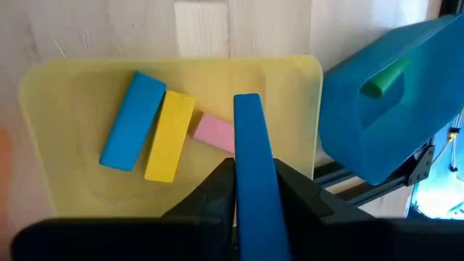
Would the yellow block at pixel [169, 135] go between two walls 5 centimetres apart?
yes

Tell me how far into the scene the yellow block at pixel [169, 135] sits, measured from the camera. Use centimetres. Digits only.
18.9

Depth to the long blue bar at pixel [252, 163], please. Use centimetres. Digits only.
8.8

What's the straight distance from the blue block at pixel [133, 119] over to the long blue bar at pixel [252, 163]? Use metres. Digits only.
0.121

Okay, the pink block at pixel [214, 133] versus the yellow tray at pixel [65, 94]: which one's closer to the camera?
yellow tray

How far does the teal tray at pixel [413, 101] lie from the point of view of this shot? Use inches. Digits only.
13.2

